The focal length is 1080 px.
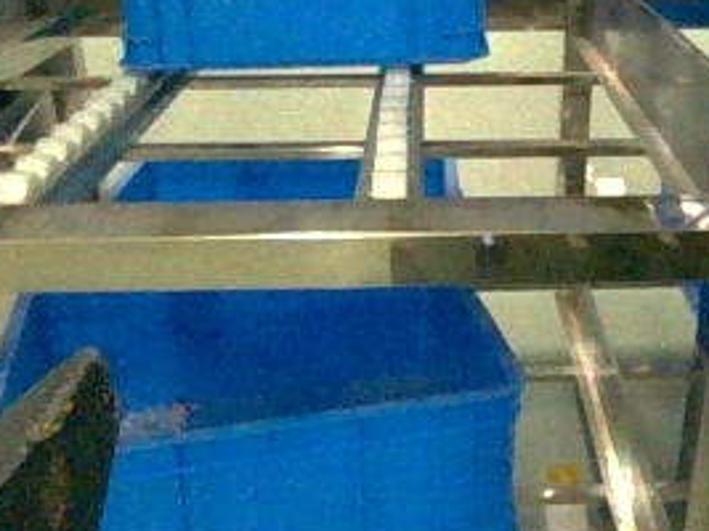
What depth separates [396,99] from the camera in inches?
33.31

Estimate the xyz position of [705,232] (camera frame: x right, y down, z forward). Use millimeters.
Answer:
(198, -18, 595)

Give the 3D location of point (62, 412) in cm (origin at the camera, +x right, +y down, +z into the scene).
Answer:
(-2.3, 1.2, 9.2)

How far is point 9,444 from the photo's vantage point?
0.290ft

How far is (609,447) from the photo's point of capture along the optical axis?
1.109 m

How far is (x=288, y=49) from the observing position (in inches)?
35.67

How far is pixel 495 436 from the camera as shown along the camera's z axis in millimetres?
879

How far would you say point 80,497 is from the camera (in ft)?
0.319

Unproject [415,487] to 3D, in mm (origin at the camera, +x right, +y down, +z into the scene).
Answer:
(50, 176, 886)

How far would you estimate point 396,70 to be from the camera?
92.9 centimetres

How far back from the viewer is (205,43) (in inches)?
35.66

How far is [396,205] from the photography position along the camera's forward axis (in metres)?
0.644
